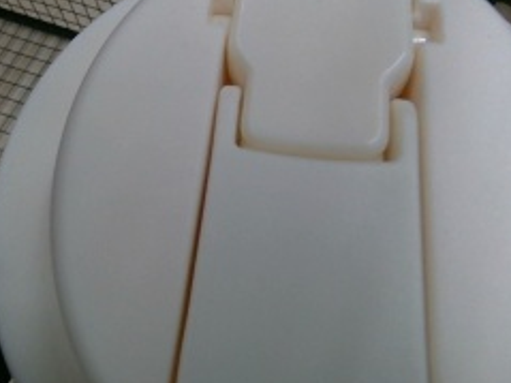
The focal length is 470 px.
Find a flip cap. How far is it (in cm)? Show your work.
Location: (321, 58)
Endpoints: (229, 39), (411, 60)
Span in the image = √((411 − 229)² + (60 − 39)²) = 183 px
True span ≈ 2.7 cm
Distance = focal length × true span / span in the image = 470 × 2.7 / 183 = 6.9 cm
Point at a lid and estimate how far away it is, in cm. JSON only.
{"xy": [321, 187], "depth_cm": 5.9}
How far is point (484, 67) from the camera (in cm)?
6.6
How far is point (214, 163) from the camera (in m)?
0.061
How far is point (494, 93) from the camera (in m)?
0.064
